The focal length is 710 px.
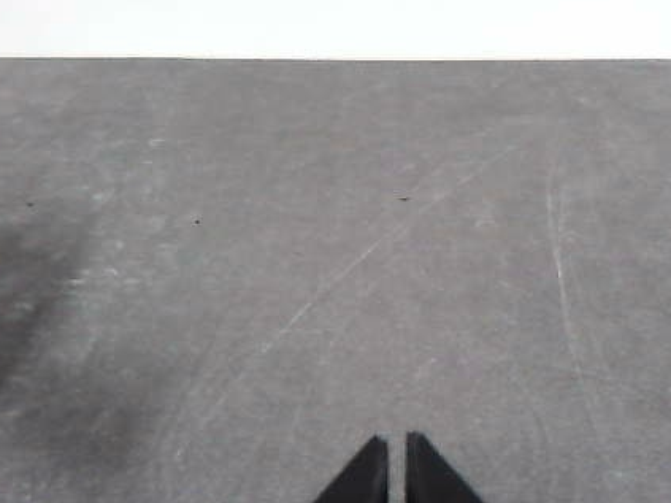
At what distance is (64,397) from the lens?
0.303 meters

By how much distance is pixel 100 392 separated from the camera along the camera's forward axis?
30.5 cm

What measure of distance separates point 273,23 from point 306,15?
3.2cm

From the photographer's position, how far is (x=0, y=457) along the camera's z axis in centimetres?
27.5

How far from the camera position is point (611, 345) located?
1.076 ft

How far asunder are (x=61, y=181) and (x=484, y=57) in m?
0.420

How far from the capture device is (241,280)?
0.377 meters

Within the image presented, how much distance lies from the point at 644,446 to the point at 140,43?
0.587 meters

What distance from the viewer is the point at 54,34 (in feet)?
2.272

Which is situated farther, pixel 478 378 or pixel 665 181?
pixel 665 181

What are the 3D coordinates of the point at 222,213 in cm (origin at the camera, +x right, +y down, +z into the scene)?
(-6.7, -2.3, 43.8)

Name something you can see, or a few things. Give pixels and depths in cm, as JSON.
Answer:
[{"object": "bare grey table", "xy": [508, 261], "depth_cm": 39.1}]

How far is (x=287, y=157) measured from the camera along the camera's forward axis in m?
0.508

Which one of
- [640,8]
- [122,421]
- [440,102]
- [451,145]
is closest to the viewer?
[122,421]

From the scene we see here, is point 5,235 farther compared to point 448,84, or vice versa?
point 448,84

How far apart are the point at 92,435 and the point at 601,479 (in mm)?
196

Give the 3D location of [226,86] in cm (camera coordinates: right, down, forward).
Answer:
(-9.3, -14.1, 63.2)

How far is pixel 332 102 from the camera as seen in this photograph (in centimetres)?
60.4
